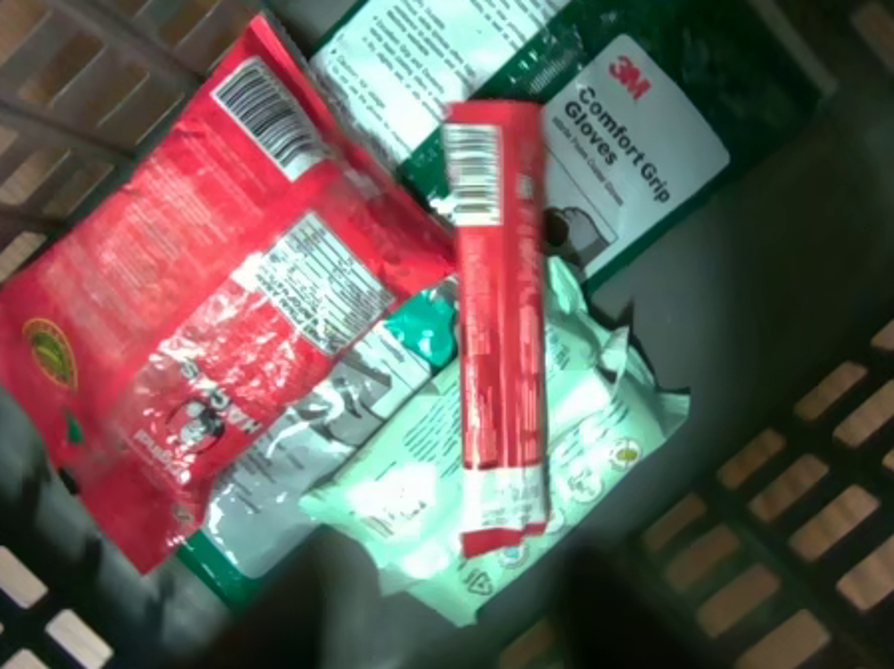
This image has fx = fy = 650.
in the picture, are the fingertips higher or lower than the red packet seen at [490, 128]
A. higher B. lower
B
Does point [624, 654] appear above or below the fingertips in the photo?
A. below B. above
A
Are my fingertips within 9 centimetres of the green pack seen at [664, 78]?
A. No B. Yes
A
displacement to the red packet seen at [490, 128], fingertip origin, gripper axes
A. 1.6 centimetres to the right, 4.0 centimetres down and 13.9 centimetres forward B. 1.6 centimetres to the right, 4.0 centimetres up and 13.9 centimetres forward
B
